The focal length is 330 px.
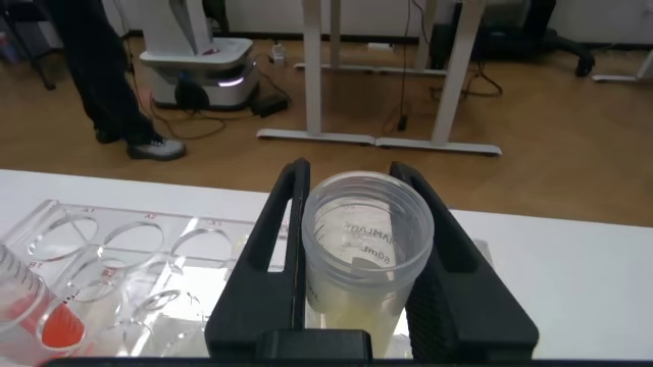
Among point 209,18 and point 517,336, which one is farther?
point 209,18

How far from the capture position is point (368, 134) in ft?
5.63

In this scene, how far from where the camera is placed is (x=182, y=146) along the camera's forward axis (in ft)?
5.06

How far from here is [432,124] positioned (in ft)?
5.82

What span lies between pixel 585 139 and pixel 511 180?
2.025 ft

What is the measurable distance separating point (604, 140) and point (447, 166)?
2.916ft

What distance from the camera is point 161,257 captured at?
16.4cm

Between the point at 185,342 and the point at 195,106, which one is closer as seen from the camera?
the point at 185,342

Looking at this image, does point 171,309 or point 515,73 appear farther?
point 515,73

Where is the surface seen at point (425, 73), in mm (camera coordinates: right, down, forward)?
(708, -786, 2288)

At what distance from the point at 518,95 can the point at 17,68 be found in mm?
3527

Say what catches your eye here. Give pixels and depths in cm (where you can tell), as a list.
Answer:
- yellow tube (367, 260)
- red tube (63, 328): 14.8 cm

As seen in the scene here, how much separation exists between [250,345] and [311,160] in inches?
58.01

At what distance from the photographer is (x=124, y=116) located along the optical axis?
140.3 centimetres

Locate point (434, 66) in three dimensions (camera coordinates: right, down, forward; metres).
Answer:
(0.793, -0.866, 2.371)

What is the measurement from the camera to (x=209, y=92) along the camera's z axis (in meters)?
1.84

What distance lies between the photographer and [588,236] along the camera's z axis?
254 millimetres

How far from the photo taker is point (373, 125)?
1776 millimetres
